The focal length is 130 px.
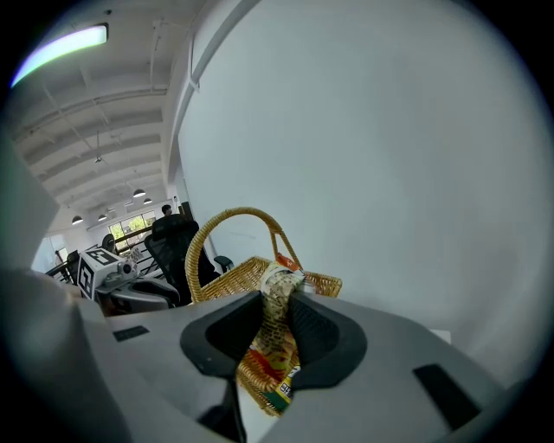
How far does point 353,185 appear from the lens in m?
0.270

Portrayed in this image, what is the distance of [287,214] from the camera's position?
44.1 cm

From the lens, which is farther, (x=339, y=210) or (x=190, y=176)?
(x=190, y=176)

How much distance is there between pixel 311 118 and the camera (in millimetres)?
277

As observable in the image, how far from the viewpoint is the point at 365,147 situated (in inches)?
8.78

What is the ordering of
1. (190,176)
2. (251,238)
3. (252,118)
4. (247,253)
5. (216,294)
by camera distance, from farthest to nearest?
1. (190,176)
2. (247,253)
3. (251,238)
4. (252,118)
5. (216,294)

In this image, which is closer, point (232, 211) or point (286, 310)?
point (286, 310)

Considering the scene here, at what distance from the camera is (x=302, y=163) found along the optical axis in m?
0.342

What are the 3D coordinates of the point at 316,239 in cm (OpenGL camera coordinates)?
(11.9, -4.1, -39.0)

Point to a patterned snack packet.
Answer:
(275, 346)

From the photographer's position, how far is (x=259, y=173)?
47.5 centimetres

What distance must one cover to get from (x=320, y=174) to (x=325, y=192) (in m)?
0.049

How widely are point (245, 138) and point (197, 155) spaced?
691 millimetres

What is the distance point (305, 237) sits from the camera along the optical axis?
416 mm

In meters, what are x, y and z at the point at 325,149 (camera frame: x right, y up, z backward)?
(0.118, 0.190, -0.287)

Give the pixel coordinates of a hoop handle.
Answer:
(230, 212)

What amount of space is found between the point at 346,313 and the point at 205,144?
3.395 ft

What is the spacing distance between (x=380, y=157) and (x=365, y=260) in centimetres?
24.9

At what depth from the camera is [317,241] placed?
1.279 ft
